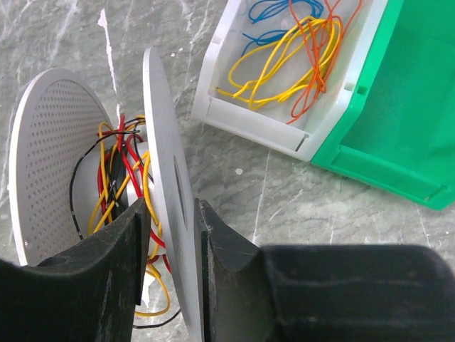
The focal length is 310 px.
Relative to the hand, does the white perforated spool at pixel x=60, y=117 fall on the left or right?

left

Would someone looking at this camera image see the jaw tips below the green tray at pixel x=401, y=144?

yes

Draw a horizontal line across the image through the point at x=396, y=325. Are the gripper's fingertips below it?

no

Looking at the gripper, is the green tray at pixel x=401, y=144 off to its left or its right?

right

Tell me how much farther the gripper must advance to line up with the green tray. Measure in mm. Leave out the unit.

137

